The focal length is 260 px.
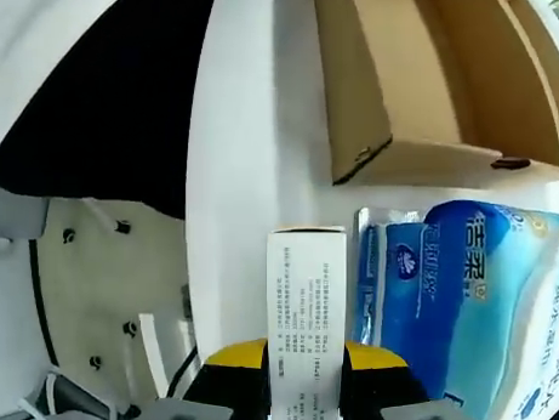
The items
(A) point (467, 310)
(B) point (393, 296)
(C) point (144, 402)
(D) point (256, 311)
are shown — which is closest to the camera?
(A) point (467, 310)

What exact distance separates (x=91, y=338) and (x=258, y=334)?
4.035ft

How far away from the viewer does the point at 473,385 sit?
55 millimetres

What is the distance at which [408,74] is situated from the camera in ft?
0.596

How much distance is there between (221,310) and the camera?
6.42 inches

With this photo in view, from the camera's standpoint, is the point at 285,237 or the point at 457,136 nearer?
the point at 285,237

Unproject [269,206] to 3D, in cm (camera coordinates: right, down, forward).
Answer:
(-0.6, -0.2, 17.1)

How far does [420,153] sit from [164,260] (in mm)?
982

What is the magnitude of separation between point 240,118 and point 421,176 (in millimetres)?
129

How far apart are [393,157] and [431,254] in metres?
0.045

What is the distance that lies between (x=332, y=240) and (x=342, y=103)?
0.095m

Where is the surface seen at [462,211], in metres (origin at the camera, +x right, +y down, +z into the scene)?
(0.067, 0.000, 0.077)

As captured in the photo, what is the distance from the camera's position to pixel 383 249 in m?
0.144

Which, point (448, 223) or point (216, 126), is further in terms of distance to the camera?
point (216, 126)

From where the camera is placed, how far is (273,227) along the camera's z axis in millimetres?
170

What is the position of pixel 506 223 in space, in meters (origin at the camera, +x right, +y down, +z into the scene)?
(0.075, 0.003, 0.060)

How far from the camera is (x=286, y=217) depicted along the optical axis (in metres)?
0.171

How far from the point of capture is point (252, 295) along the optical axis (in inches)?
6.49

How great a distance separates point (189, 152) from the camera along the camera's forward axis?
0.173 metres

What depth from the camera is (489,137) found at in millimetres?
161

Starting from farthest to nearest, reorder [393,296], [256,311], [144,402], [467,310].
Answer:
[144,402] → [256,311] → [393,296] → [467,310]

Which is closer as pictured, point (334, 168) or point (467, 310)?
point (467, 310)

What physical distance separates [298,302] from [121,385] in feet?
4.350
